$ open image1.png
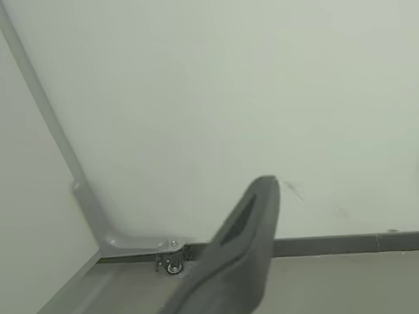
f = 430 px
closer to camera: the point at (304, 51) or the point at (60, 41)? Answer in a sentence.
In this photo, of the point at (304, 51) and the point at (60, 41), the one closer to the camera is the point at (304, 51).
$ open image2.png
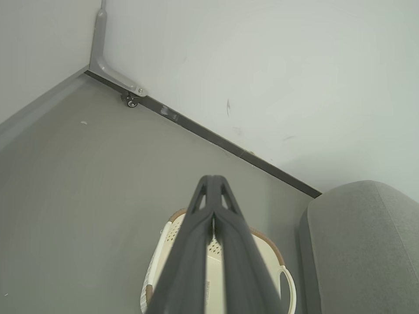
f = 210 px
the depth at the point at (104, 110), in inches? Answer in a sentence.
From the look of it, the point at (104, 110) is 30.2 in from the camera.
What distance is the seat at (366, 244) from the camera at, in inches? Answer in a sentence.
The camera is separated from the seat at (366, 244) by 19.6 in.
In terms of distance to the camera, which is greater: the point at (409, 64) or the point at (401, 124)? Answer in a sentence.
Checking the point at (409, 64) against the point at (401, 124), the farther from the camera turns out to be the point at (401, 124).
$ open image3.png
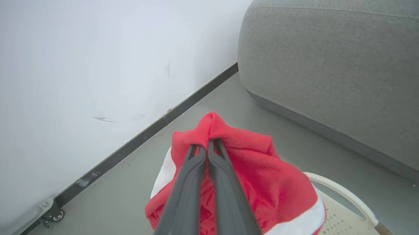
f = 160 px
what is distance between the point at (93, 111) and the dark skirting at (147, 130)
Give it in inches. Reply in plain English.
Straight-line distance, the point at (93, 111) to the dark skirting at (147, 130): 8.0 in.
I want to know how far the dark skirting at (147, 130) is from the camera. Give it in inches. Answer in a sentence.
The dark skirting at (147, 130) lies at roughly 25.6 in from the camera.
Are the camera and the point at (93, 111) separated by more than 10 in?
Yes
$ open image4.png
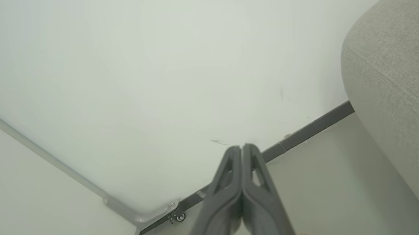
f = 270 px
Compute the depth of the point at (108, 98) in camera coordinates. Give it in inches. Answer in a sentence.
The depth of the point at (108, 98) is 35.1 in.
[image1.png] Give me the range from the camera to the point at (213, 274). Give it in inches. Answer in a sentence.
The point at (213, 274) appears at a camera distance of 3.4 in.
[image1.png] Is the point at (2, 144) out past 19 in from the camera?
Yes
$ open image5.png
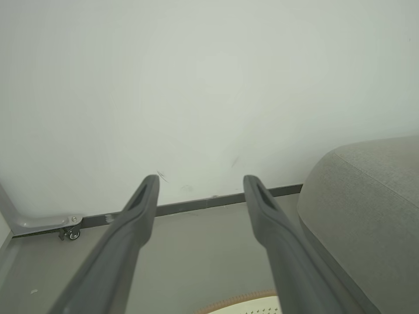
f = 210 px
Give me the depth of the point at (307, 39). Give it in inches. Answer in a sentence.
The range from the camera to the point at (307, 39) is 26.0 in.
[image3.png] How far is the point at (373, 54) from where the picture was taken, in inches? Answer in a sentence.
Seen from the camera, the point at (373, 54) lies at a depth of 9.0 in.
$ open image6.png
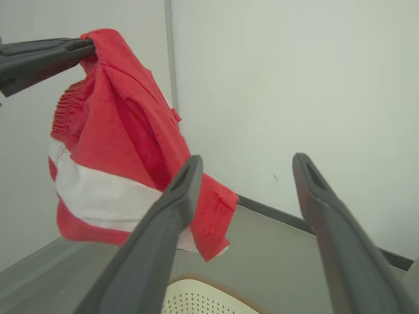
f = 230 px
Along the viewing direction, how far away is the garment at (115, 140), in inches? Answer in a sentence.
The garment at (115, 140) is at a depth of 7.3 in.
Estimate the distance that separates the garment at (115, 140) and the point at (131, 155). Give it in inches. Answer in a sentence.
The straight-line distance between the garment at (115, 140) and the point at (131, 155) is 0.6 in.
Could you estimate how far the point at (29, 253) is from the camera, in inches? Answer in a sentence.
Looking through the camera, the point at (29, 253) is about 27.2 in away.
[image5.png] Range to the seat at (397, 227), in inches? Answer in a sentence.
The camera is separated from the seat at (397, 227) by 15.3 in.
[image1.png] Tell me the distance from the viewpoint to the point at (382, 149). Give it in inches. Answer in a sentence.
From the lens, the point at (382, 149) is about 31.6 in away.
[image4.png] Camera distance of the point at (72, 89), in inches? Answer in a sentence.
The distance from the camera to the point at (72, 89) is 35.0 in.
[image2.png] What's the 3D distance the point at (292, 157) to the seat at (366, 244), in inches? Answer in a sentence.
The 3D distance between the point at (292, 157) and the seat at (366, 244) comes to 18.6 in.
